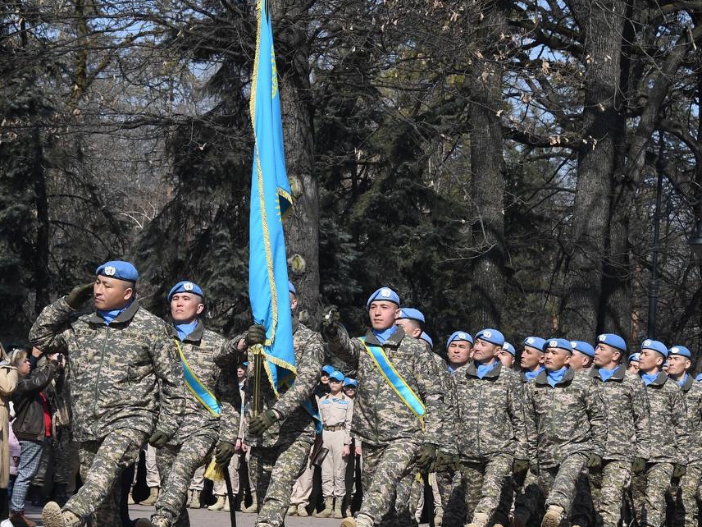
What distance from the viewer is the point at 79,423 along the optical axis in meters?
9.45

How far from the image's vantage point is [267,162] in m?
11.5

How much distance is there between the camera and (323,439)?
20675 millimetres

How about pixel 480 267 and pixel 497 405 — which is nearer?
pixel 497 405

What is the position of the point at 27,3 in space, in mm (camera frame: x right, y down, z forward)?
(-4292, -3443, 19686)

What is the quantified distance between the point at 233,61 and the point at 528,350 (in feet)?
31.8

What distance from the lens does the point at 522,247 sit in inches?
1171

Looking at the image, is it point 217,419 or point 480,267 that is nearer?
point 217,419

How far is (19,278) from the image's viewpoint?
28.5 metres

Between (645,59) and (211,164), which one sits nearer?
(645,59)

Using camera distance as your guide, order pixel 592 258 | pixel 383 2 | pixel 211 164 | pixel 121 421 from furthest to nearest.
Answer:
pixel 211 164, pixel 592 258, pixel 383 2, pixel 121 421

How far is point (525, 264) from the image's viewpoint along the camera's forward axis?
37.5m

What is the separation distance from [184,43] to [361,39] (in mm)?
2370

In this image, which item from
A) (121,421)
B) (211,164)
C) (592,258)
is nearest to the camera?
(121,421)

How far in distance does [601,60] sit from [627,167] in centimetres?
294

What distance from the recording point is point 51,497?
16836mm

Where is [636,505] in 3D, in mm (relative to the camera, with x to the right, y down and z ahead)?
(2906, 2455, 15043)

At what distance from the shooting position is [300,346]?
10610 millimetres

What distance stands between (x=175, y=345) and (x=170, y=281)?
20.6 metres

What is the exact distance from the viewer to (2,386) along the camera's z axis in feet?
49.7

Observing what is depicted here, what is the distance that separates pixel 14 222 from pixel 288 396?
63.1 feet

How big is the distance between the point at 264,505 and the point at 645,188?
23.1 m

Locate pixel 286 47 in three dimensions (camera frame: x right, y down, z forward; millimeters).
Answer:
(-790, -2652, 18217)
